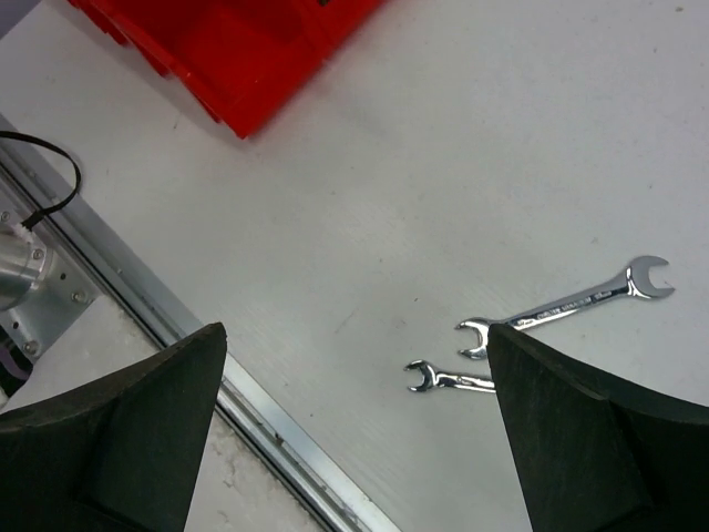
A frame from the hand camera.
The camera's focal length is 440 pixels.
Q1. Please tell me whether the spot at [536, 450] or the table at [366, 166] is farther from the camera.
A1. The table at [366, 166].

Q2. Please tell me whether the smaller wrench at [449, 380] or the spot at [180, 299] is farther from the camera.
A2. The spot at [180, 299].

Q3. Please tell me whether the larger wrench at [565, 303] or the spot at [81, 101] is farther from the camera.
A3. The spot at [81, 101].

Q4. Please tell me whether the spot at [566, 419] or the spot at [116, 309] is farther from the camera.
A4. The spot at [116, 309].

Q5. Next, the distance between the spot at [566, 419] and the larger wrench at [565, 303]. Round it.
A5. Approx. 27 cm.

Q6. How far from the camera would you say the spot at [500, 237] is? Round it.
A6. Approx. 36 cm.

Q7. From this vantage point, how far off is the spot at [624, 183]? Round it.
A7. Approx. 35 cm.

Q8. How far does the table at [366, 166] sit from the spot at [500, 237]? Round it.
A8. Approx. 13 cm.

